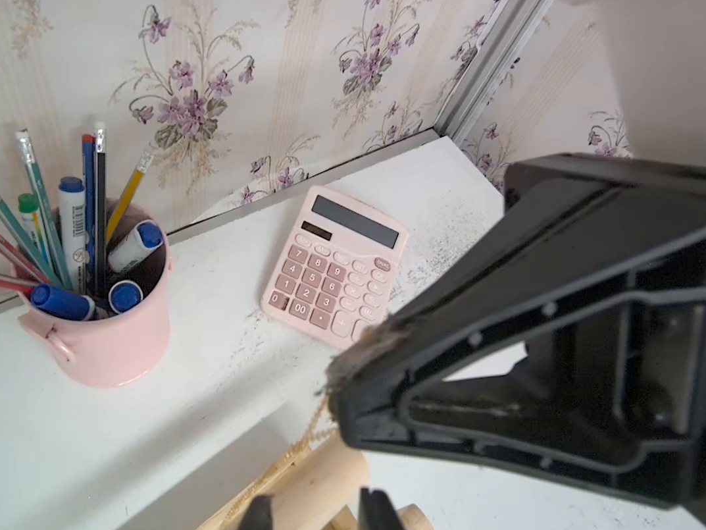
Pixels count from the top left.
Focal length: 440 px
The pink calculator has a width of 11.9 centimetres.
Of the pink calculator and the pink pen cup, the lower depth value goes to the pink pen cup.
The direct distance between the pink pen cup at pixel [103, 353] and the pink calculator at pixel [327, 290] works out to 21.0 centimetres.
